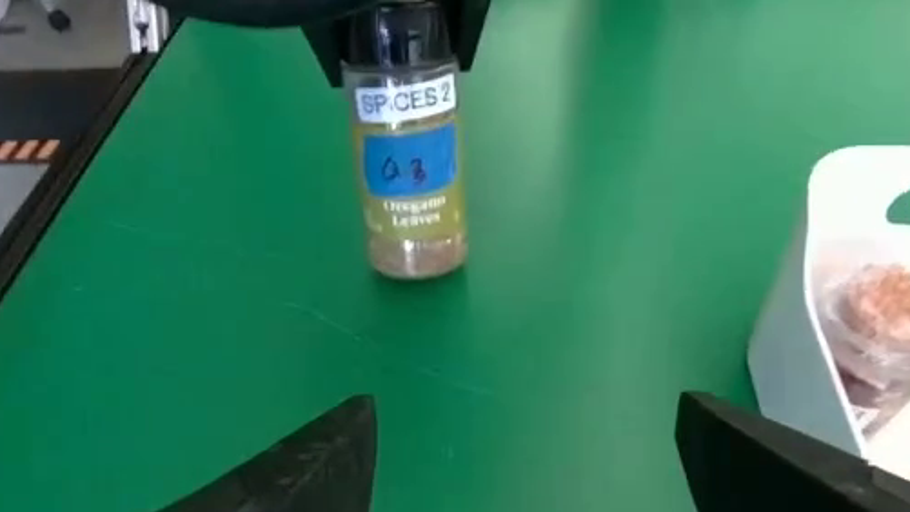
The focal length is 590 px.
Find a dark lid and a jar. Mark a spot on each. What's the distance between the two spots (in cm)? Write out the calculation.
Dark lid: at (398, 33), depth: about 19.5 cm
Jar: at (887, 318), depth: about 17.3 cm
Offset across the image: about 17.5 cm
Depth offset = 19.5 - 17.3 = 2.2 cm
Distance = sqrt(offset across the image^2 + depth offset^2) = sqrt(17.5^2 + 2.2^2) = 17.6 cm
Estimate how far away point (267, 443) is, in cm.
22.0
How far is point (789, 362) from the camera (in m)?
0.190
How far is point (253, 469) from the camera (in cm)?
7.6
